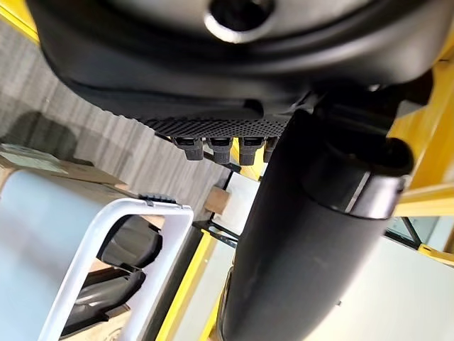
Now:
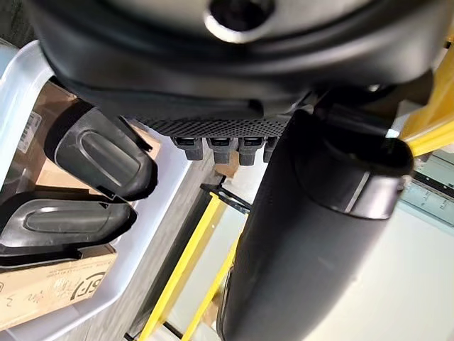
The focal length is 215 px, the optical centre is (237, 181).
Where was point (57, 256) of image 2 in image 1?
[90, 322]
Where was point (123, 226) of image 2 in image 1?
[135, 287]
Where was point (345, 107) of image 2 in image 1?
on the gripper
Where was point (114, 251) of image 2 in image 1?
[129, 308]
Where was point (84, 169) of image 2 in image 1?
[113, 254]
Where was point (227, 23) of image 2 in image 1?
on the gripper
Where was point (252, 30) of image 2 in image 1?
on the gripper
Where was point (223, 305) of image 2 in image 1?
on the gripper
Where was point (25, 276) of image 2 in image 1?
out of view
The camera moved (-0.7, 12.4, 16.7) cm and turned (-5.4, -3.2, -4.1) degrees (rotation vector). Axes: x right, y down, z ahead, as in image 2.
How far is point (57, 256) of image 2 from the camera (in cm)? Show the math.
Same point in image 1: (90, 322)
Lens distortion: small
Without the rotation = (90, 322) rotated by (5.4, 3.2, 4.1) degrees = (106, 281)
Shift in x = 106 − 57 = 49 px
Pixels from centre = 106 − 237 = -131 px
Depth = (focal length × move right − pixels from centre × move ahead) / shift = (215 × (-0.7) − (-131) × 16.7) / 49 = (-150.5 − (-2187.7)) / 49 = 2037.2 / 49 = 41.6 cm
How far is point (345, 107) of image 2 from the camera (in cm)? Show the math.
Same point in image 1: it moves with the camera, so can't triangulate
Estimated depth ≈ 5.4 cm
